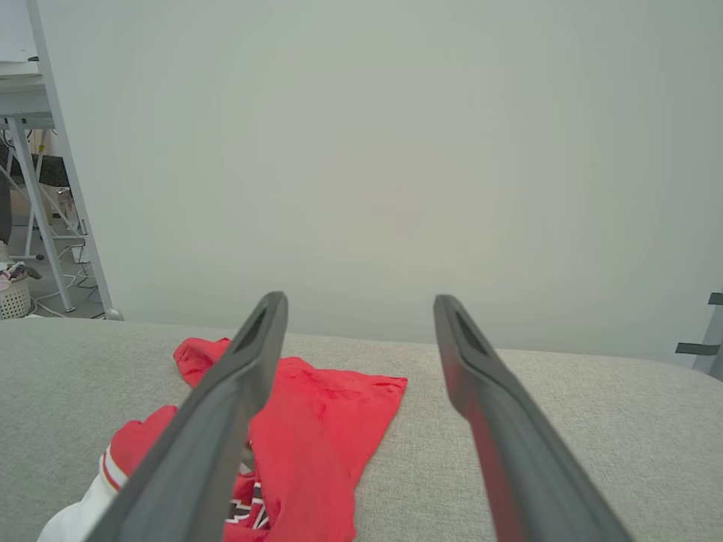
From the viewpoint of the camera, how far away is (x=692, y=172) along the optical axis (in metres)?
0.522

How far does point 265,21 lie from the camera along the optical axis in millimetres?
552

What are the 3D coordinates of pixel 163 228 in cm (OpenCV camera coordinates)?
(-39.8, -8.5, 72.7)

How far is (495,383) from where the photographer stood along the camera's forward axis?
77 millimetres

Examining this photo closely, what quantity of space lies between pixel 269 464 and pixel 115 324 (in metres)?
0.456

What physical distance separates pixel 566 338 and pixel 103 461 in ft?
2.180

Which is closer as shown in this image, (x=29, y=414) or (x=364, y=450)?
(x=364, y=450)

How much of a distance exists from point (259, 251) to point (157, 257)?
23.9 centimetres

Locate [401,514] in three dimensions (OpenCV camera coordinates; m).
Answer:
(0.028, 0.168, 0.254)

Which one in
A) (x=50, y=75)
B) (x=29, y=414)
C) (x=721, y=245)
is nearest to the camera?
(x=29, y=414)

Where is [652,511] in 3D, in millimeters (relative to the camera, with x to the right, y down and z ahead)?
(206, 170, 260)

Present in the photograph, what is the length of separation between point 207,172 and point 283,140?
6.41 inches

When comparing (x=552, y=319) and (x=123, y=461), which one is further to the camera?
(x=552, y=319)

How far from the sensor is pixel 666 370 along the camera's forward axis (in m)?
0.448

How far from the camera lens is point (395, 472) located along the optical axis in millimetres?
287

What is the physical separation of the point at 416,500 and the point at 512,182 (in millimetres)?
470

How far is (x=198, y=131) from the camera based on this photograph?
2.091 feet

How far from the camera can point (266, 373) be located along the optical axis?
9.0 cm

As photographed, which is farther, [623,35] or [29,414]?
[623,35]

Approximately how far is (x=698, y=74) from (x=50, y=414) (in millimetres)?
854

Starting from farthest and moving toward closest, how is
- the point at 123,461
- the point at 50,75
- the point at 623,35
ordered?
the point at 50,75
the point at 623,35
the point at 123,461

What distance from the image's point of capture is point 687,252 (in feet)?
1.845

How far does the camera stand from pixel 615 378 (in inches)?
16.57
